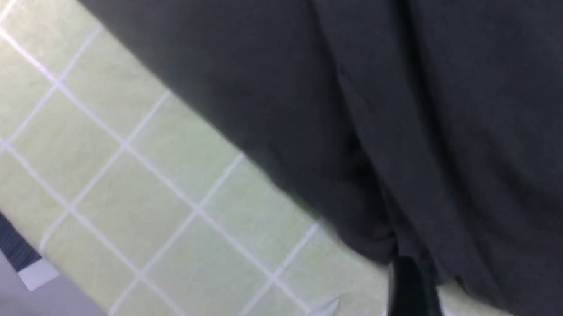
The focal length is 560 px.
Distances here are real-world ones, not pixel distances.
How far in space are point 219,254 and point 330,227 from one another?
54 mm

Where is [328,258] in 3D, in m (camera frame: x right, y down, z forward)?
(0.021, 0.044, 0.248)

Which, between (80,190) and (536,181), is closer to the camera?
(536,181)

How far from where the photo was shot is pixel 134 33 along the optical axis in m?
0.276

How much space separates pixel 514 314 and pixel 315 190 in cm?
9.6

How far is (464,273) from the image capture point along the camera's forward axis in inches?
8.66

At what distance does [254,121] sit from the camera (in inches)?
10.20

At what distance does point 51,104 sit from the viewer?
292mm

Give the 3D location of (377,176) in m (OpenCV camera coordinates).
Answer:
(0.041, 0.008, 0.240)

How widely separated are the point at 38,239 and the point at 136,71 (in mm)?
96

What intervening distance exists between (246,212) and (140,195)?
5.4 cm

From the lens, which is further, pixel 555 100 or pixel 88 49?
pixel 88 49

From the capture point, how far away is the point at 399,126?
23.6 cm

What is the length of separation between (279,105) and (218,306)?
0.315 feet

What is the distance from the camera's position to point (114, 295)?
0.276 meters

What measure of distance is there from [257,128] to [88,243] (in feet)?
0.331

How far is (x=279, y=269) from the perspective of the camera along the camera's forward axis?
254mm

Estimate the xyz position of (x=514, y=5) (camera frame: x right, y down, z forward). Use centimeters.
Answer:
(9.7, -6.4, 22.8)

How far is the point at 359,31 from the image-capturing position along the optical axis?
9.64 inches

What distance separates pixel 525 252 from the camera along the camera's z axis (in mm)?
218
